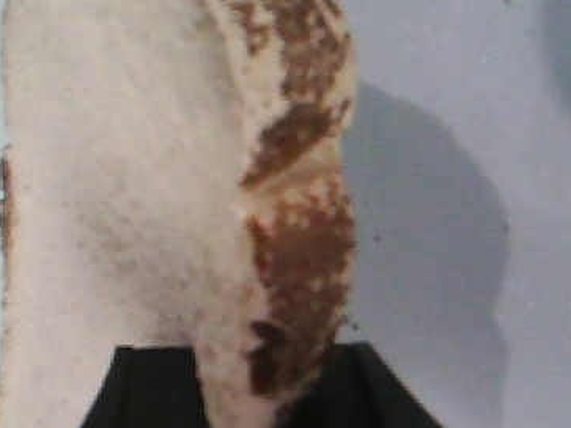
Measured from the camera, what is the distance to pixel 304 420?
107mm

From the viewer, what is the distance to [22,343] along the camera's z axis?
17.2 cm

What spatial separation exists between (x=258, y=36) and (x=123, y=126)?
37mm

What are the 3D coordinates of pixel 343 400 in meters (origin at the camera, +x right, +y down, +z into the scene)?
(0.008, 0.026, 0.110)

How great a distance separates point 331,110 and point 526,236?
48 mm

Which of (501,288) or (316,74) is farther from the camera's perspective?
(501,288)

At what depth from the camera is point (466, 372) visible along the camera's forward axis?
0.461 ft

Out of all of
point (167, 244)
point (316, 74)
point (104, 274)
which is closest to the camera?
point (316, 74)

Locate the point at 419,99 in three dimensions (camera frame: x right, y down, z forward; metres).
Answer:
(0.024, -0.020, 0.140)

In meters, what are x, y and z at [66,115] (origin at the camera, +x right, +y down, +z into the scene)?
(-0.041, -0.018, 0.143)

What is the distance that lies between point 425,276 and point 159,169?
0.054m

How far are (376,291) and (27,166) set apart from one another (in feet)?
0.253

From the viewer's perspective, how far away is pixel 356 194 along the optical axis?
0.149 m

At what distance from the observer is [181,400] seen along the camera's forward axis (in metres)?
0.108

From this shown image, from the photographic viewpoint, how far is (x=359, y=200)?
149mm

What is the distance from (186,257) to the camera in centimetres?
11.7

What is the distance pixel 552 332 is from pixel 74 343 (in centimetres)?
9.0

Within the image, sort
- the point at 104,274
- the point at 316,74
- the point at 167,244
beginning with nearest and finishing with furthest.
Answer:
the point at 316,74, the point at 167,244, the point at 104,274

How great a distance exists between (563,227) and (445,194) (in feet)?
0.066

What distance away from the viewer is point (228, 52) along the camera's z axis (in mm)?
98

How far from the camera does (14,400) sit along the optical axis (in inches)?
6.73

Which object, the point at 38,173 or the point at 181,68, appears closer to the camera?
the point at 181,68

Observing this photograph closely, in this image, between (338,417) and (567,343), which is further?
(567,343)
